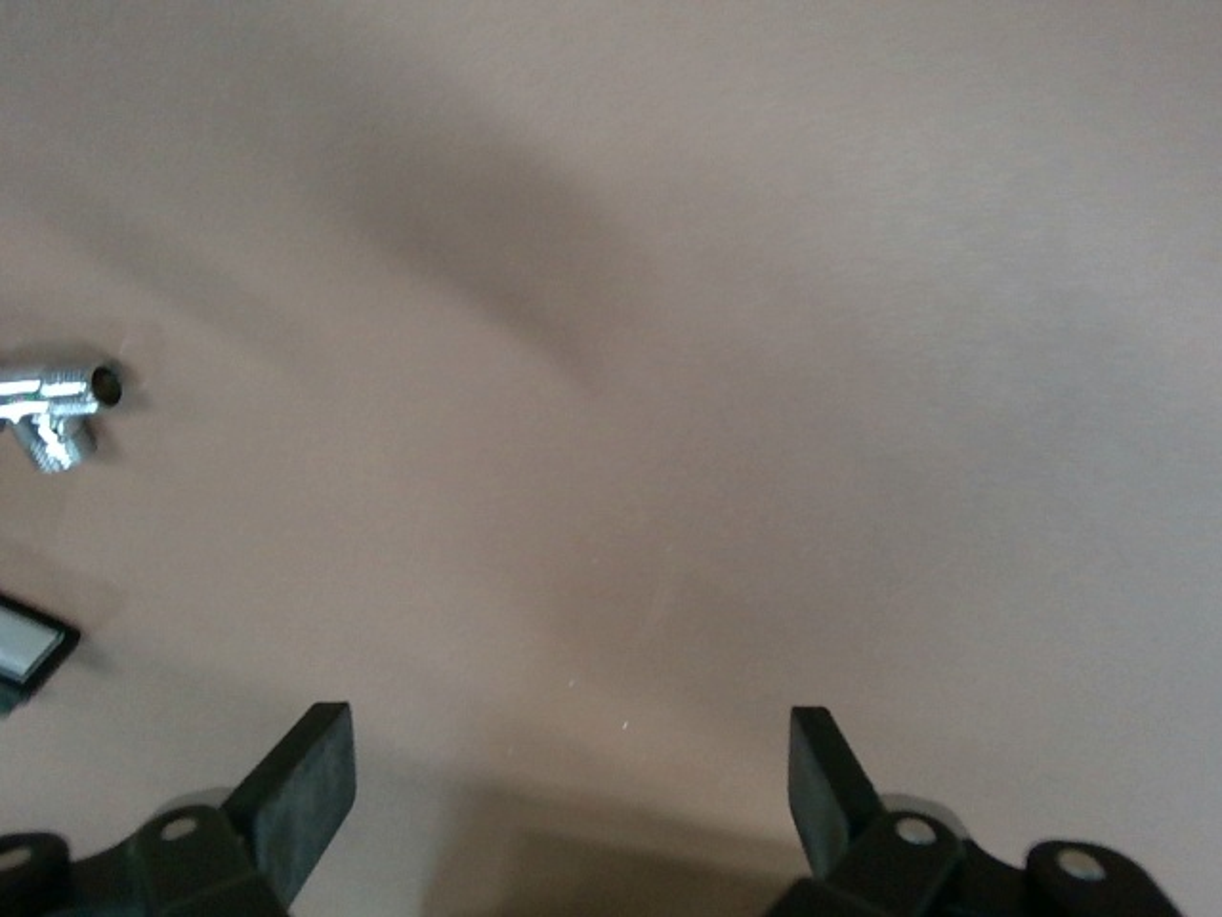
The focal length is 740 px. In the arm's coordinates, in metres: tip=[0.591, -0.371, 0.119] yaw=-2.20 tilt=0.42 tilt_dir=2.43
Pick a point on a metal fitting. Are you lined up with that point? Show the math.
Metal fitting: at (48, 402)
Going straight down, the gripper lands at: (599, 471)
Offset right in the image ≈ -0.183 m
Offset up in the image ≈ 0.036 m
Image right, in the arm's axes = (cos(yaw), sin(yaw)) = (cos(-2.20), sin(-2.20)) = (-0.589, -0.808)
Image up, in the arm's axes = (-sin(yaw), cos(yaw)) = (0.808, -0.589)
Move = offset right × image right + offset up × image up = -0.183 × (-0.589, -0.808) + 0.036 × (0.808, -0.589) = (0.137, 0.127) m
Target = tip + move = (0.591, -0.371) + (0.137, 0.127) = (0.728, -0.244) m
Distance to move = √(0.137² + 0.127²) = 0.187 m
Lined up (within 0.02 m)? 0.187 ≥ 0.02, so no
